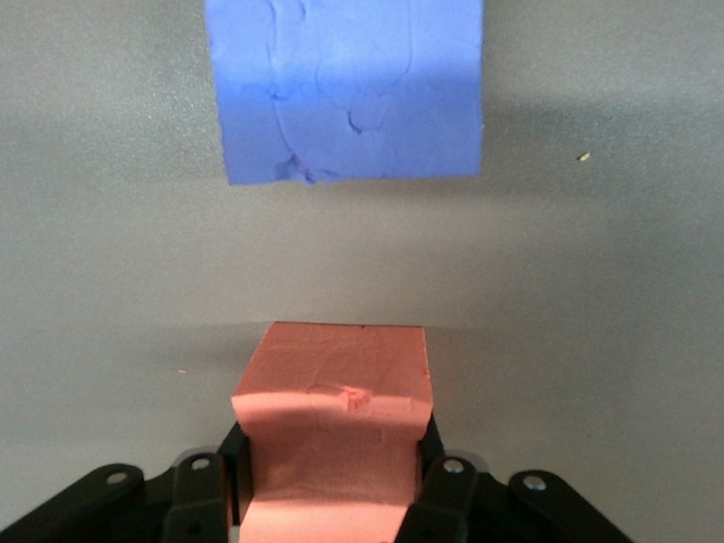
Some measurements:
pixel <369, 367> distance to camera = 0.150 m
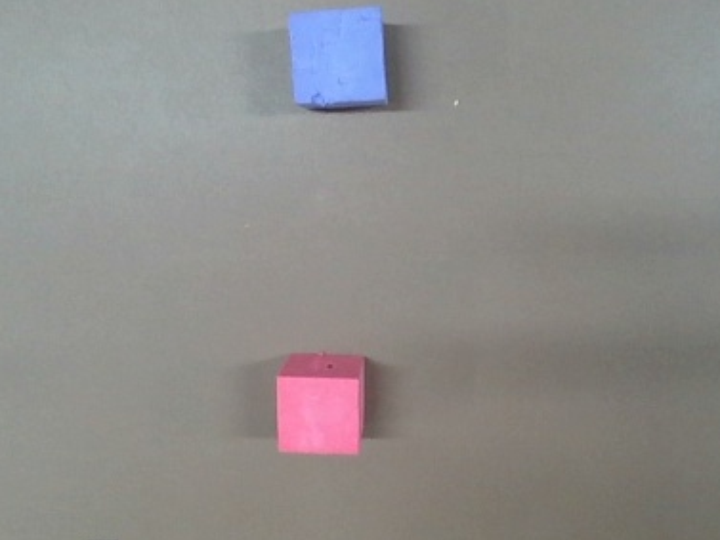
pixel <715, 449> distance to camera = 0.582 m
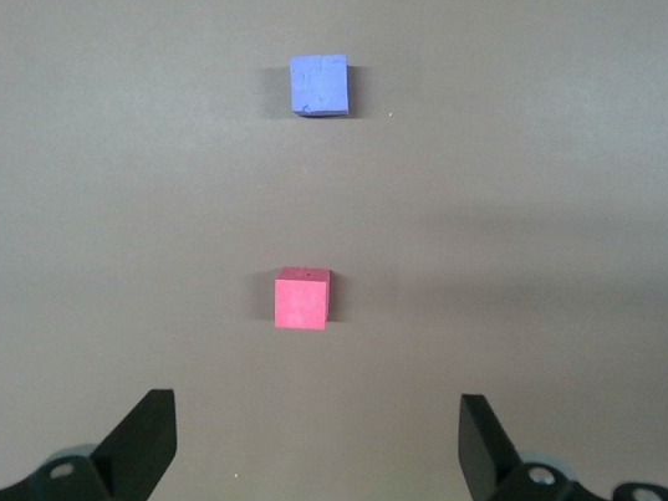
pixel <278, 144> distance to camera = 0.593 m
